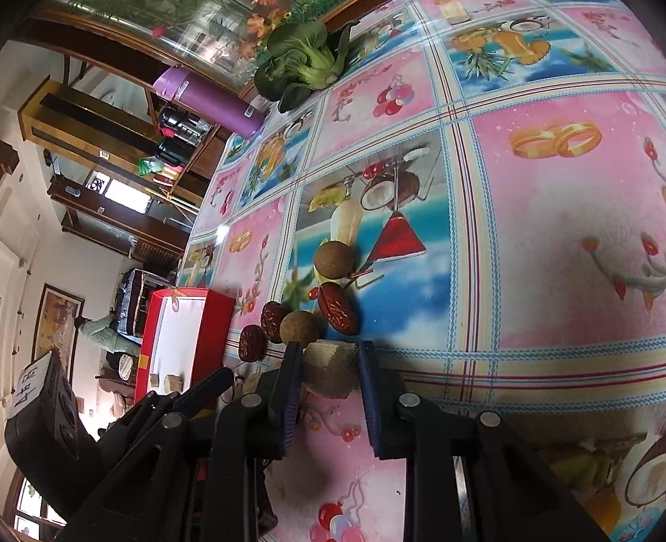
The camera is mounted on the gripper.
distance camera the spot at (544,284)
About 0.080 m.
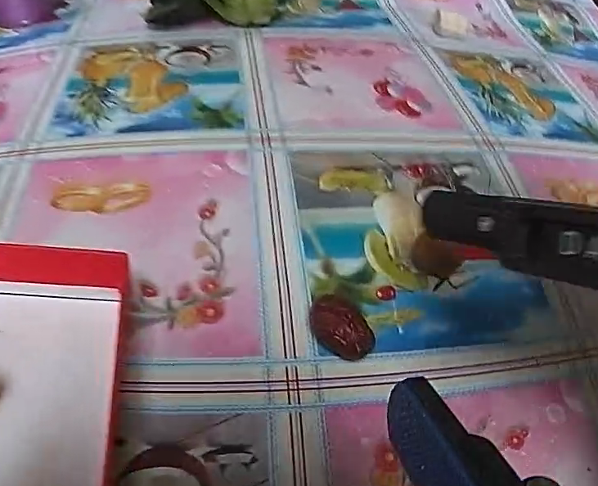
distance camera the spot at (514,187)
About 0.285 m.
